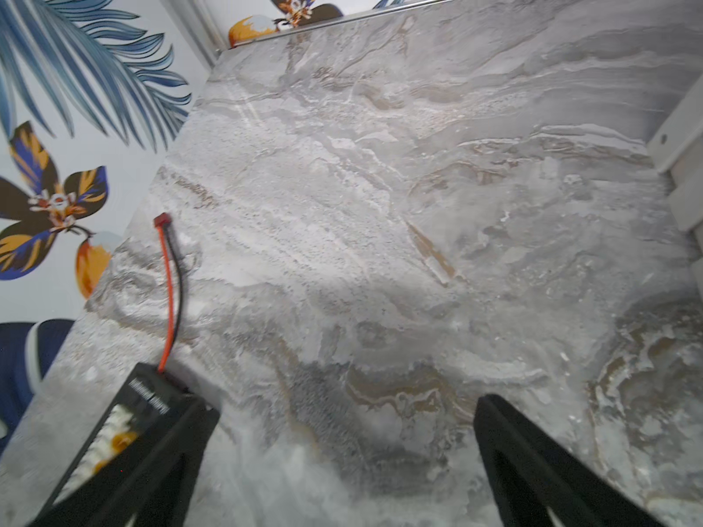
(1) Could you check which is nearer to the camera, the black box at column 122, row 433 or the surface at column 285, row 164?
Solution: The black box at column 122, row 433.
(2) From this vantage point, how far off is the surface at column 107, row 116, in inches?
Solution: Estimated at 10.6 inches.
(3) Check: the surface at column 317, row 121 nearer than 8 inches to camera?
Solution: No
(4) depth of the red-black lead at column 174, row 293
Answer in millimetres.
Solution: Around 228 millimetres.
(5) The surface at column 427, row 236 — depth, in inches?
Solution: Somewhere near 7.8 inches.
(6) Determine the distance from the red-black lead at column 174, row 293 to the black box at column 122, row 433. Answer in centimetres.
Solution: About 9.1 centimetres apart.
